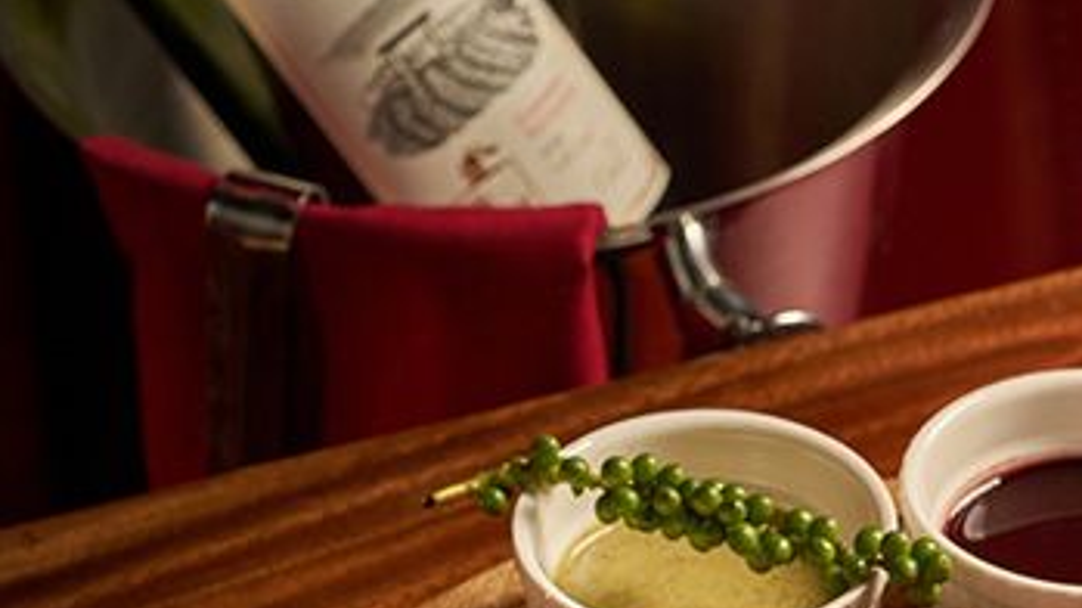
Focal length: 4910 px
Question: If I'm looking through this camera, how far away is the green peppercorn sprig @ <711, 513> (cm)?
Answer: Close to 96.3 cm.

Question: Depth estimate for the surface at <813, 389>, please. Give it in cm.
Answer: It's 108.5 cm away.

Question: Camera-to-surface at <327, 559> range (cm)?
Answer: Around 103.7 cm.

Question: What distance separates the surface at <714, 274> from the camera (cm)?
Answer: The surface at <714, 274> sits about 106.9 cm away.

